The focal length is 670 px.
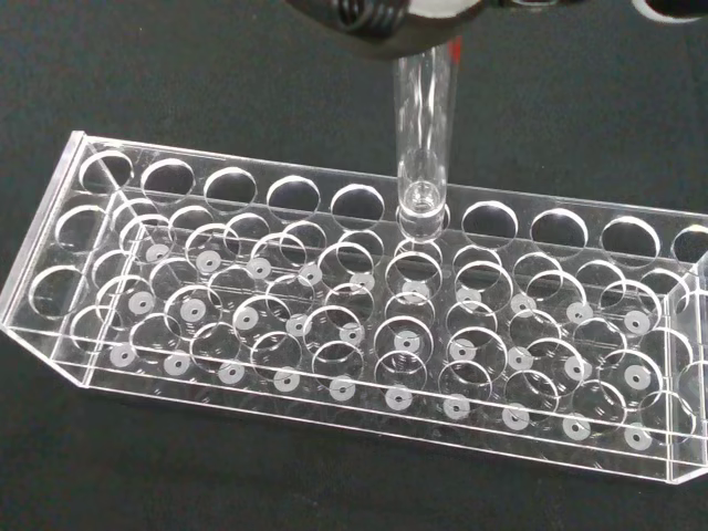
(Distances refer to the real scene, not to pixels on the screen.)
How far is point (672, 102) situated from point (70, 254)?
0.296 meters

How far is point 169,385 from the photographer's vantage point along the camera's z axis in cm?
28.9

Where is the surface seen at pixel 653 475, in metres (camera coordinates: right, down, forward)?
(0.117, 0.082, 0.269)

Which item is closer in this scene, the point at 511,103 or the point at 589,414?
the point at 589,414

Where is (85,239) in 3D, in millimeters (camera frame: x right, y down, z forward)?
(-105, -11, 264)

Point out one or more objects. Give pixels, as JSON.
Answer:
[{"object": "tube", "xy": [424, 133]}]

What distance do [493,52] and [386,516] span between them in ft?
0.801

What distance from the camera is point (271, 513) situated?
0.267 m

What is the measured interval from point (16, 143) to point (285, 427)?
20.5 cm

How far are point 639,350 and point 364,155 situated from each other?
15.6 cm

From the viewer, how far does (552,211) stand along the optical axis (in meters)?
0.242

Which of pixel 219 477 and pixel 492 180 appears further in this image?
pixel 492 180

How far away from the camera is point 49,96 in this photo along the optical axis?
14.16 inches

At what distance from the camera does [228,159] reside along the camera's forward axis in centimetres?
25.4

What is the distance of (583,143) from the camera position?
1.114 feet

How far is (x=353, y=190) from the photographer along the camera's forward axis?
25.2 cm

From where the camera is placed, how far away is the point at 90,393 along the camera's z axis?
0.290 m

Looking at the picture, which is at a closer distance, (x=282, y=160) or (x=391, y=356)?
(x=391, y=356)
